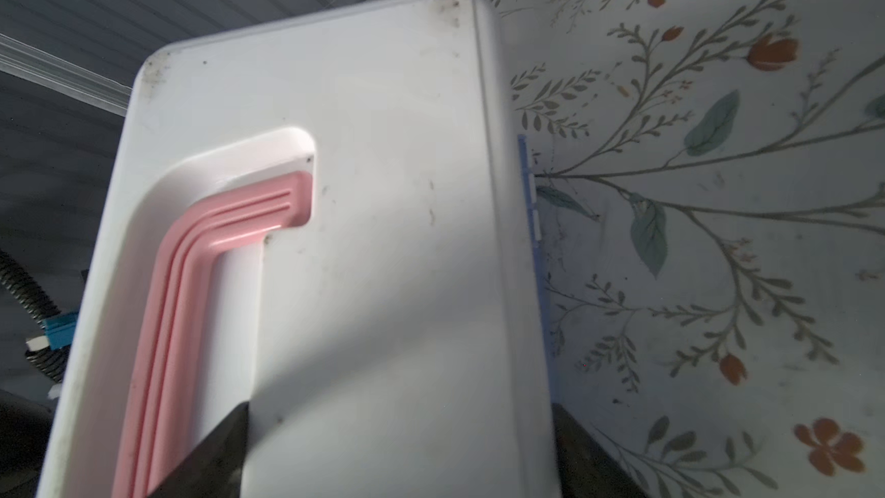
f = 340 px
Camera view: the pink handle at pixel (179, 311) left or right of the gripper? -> For the pink handle at pixel (179, 311), it's left.
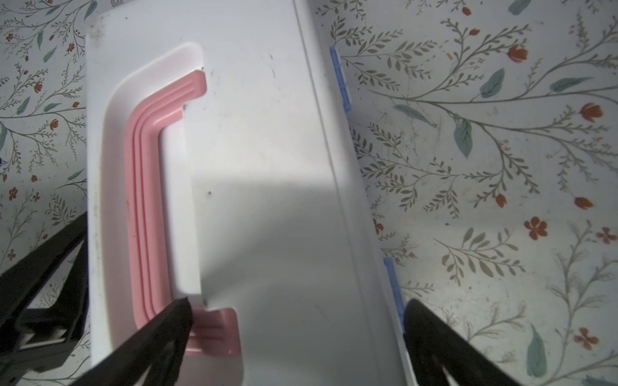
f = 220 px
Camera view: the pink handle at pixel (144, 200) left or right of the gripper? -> For the pink handle at pixel (144, 200), it's left.
